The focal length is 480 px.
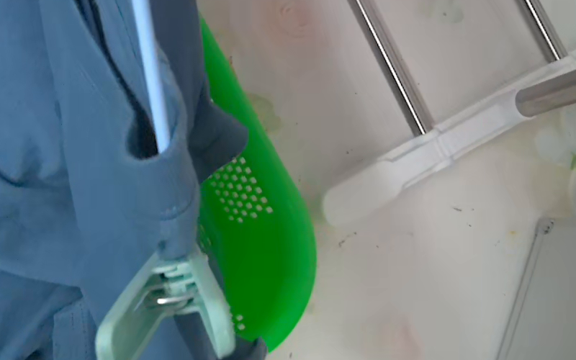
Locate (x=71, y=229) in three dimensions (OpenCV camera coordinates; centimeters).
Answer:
(-12.4, 2.6, 25.7)

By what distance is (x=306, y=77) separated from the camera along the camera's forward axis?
1.476ft

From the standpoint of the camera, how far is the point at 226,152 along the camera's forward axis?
31.2cm

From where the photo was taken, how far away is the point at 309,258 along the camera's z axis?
12.92 inches

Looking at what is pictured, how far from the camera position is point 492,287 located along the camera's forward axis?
49.2cm

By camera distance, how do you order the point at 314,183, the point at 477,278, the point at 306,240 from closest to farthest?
the point at 306,240, the point at 314,183, the point at 477,278

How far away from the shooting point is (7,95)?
0.241 m

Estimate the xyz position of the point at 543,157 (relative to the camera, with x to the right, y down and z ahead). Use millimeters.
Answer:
(239, -23, 529)

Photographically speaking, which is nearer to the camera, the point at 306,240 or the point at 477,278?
the point at 306,240

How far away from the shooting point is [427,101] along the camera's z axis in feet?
1.608

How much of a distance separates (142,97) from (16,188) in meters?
0.165

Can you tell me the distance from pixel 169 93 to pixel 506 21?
0.489 meters

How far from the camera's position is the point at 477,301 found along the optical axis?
485 millimetres

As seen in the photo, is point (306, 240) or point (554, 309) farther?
point (554, 309)

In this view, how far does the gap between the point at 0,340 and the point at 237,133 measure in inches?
7.06

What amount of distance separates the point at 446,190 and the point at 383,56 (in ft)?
0.439

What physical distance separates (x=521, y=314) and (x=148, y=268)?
1.414 ft

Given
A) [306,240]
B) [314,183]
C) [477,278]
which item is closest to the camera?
[306,240]

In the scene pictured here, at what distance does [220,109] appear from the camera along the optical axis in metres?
0.315

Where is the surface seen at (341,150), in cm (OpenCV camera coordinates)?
(4.3, -2.6, 45.4)

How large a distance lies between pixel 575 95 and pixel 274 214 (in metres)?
0.243

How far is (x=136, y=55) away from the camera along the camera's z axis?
0.424 feet

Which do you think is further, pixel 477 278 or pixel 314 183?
pixel 477 278
